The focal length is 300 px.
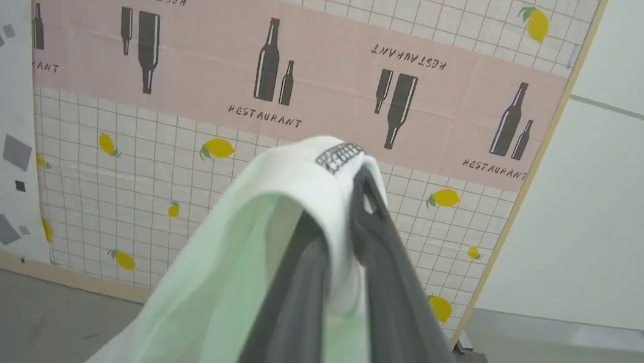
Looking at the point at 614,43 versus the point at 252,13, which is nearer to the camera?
the point at 252,13

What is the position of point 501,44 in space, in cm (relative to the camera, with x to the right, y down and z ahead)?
(40.4, -30.8, 63.2)

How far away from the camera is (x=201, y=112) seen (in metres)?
0.719

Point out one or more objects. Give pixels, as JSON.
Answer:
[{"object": "garment", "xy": [236, 264]}]

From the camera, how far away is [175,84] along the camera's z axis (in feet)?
2.279

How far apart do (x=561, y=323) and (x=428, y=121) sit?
1109 millimetres

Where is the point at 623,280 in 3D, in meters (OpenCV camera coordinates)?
(1.155, 0.383, 1.095)

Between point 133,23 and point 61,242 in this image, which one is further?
point 61,242

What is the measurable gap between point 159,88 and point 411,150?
2.052 ft

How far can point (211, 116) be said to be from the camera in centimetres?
72.2

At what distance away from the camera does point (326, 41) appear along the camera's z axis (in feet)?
2.119

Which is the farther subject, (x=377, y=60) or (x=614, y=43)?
(x=614, y=43)

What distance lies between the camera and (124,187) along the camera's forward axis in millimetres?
804

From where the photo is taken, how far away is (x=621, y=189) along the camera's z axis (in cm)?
95.3

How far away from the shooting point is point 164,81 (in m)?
0.693

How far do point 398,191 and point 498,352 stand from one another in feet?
2.579

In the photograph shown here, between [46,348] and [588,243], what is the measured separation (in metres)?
1.696

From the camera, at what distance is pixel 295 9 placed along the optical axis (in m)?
0.622
